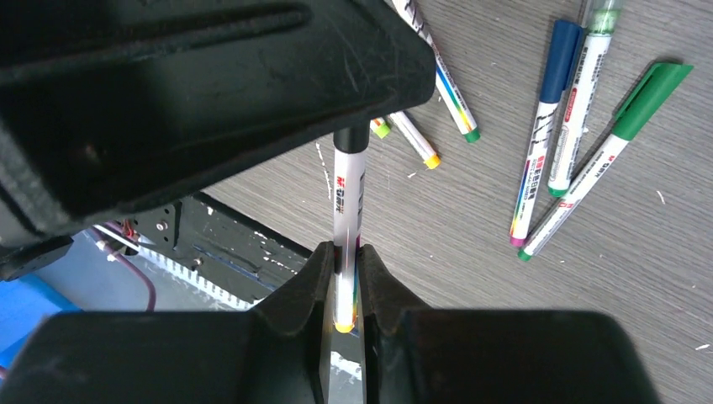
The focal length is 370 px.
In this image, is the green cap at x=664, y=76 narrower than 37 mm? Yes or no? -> yes
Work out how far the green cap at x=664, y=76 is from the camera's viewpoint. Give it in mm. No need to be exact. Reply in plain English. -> The camera's distance to the green cap at x=664, y=76 comes out to 180 mm.
